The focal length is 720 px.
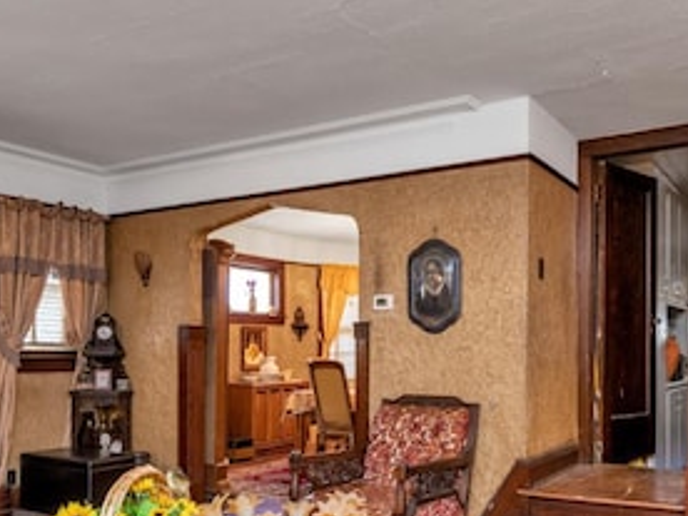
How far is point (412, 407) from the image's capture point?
4310 mm

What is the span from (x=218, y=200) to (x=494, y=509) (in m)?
3.02

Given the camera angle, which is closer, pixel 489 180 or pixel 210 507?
pixel 210 507

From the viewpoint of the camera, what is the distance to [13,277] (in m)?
5.38

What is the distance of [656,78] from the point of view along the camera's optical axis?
385 centimetres

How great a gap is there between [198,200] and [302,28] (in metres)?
2.55

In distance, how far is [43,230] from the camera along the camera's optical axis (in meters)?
5.61

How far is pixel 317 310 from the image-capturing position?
9.28 metres

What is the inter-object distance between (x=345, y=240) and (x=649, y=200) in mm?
4336

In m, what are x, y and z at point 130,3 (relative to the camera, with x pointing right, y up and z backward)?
(-0.87, 1.03, -3.16)

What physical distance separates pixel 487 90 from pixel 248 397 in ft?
15.6

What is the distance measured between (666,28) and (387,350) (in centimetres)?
242

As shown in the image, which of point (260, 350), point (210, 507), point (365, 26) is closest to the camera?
point (210, 507)

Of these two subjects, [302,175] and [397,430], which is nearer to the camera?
[397,430]

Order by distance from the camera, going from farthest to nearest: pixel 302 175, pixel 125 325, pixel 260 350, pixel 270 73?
pixel 260 350 → pixel 125 325 → pixel 302 175 → pixel 270 73

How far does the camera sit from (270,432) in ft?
26.1

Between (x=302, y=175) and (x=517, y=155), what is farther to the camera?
(x=302, y=175)

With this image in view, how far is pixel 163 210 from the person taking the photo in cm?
588

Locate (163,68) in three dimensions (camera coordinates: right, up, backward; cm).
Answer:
(-91, 95, -389)

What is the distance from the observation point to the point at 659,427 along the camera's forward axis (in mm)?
5407

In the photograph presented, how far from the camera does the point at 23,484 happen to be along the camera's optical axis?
17.4 feet

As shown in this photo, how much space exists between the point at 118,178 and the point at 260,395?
2915 mm

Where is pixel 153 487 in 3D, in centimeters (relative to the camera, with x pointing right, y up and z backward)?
(-53, -65, -200)
